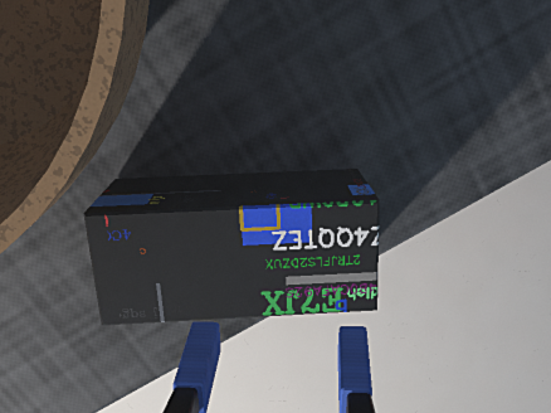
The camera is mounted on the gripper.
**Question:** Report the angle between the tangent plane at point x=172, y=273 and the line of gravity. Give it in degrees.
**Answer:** 90

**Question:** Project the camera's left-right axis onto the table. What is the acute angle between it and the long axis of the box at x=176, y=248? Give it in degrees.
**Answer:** 2

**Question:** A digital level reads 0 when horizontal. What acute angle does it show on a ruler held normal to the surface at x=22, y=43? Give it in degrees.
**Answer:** 90

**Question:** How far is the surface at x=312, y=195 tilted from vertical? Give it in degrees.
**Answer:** 0

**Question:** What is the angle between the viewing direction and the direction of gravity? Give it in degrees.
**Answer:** 16

